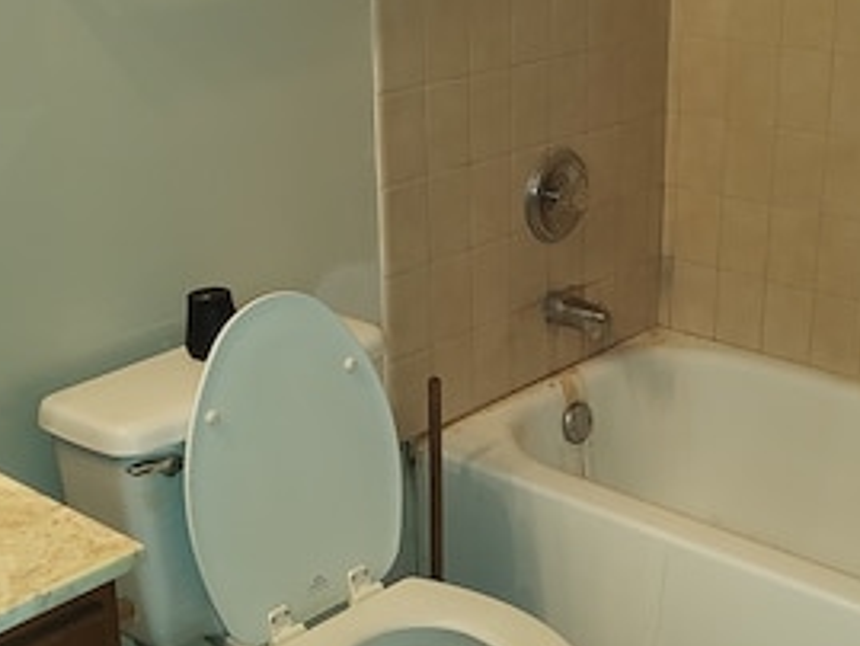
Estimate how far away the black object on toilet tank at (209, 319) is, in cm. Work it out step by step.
Endpoints: (208, 285), (203, 362)
True size ≈ 11.0 cm
Apparent size = √((208 - 203)² + (362 - 285)²) = 77 px
Focal length ≈ 1430 px
Distance = focal length × true size / apparent size = 1430 × 11.0 / 77 = 204.3 cm
